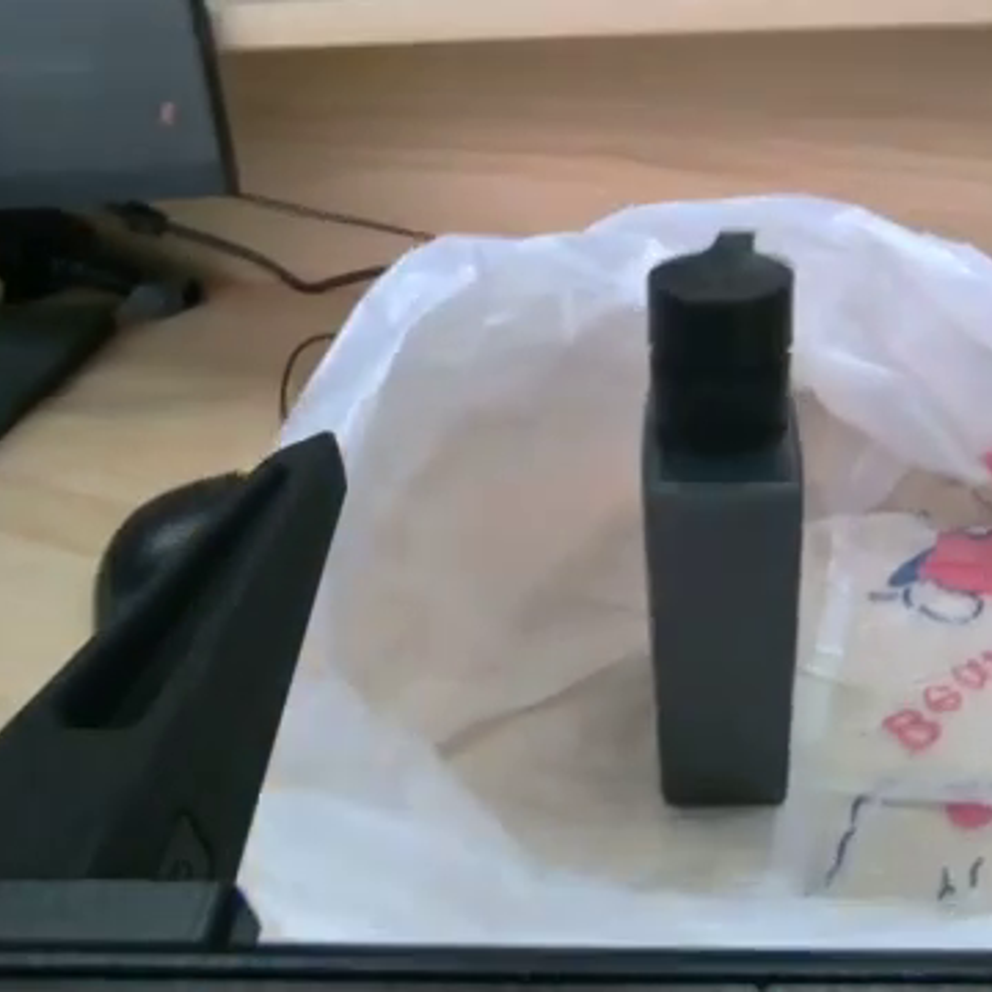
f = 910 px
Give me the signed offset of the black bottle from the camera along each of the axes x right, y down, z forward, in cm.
(2.1, -0.2, 18.8)
